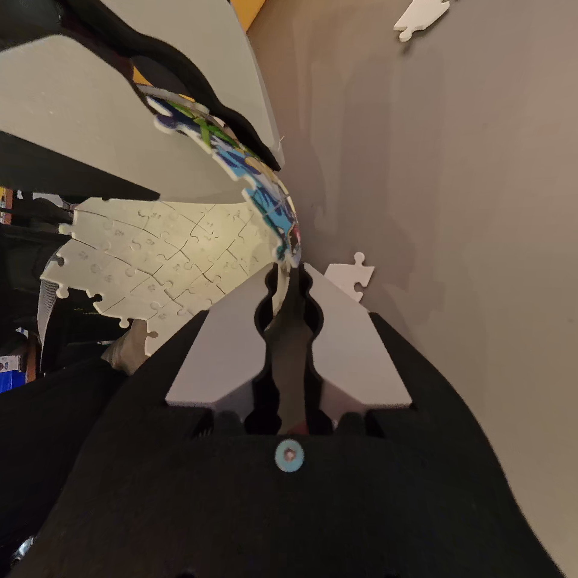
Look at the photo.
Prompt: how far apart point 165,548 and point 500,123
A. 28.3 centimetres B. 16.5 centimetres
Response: B

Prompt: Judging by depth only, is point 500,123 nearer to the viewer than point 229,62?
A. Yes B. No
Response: B

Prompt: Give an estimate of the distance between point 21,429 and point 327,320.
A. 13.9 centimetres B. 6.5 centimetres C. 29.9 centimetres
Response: C

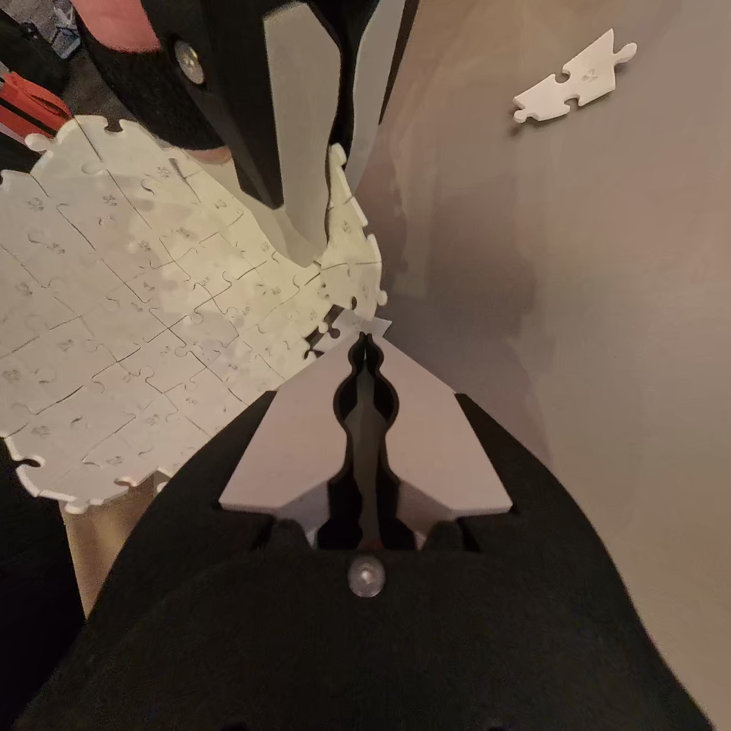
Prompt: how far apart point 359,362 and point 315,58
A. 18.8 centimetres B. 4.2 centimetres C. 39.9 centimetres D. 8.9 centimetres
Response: D

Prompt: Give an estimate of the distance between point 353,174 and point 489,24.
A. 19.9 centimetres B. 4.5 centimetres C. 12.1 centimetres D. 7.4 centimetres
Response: C

